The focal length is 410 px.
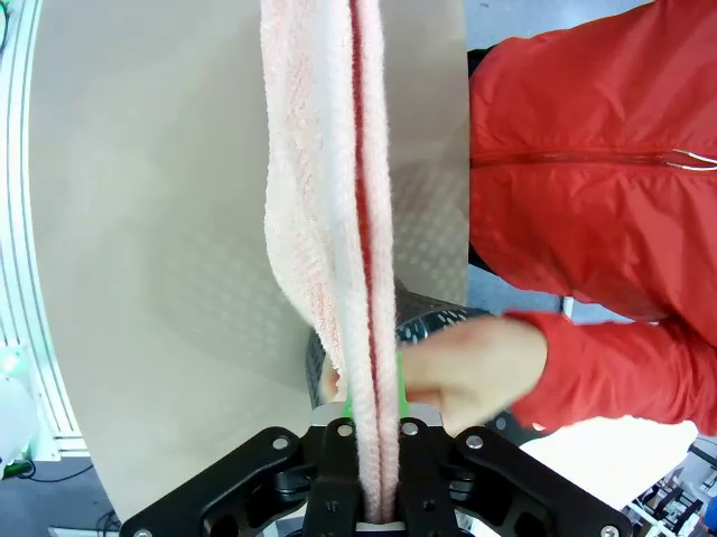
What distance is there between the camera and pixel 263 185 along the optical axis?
47.6 centimetres

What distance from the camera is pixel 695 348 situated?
32.4cm

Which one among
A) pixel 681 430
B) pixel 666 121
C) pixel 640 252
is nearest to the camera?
pixel 666 121

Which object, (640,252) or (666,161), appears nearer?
(666,161)

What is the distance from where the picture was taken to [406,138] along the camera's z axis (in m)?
0.519

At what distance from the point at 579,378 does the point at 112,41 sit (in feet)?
2.020

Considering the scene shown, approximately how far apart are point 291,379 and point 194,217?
0.253 metres

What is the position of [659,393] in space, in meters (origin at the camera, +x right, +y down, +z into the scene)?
(0.304, 0.120, 0.319)

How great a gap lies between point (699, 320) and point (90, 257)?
690mm

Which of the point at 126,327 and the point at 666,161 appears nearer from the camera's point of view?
the point at 666,161

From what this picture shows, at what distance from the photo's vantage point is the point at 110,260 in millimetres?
433

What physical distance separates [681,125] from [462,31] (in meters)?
0.356

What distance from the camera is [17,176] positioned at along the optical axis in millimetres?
472

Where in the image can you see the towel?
(336, 224)

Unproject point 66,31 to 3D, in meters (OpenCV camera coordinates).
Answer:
(-0.371, -0.309, 0.346)

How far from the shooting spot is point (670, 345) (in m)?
0.328

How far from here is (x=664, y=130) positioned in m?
0.287

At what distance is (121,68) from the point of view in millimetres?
386
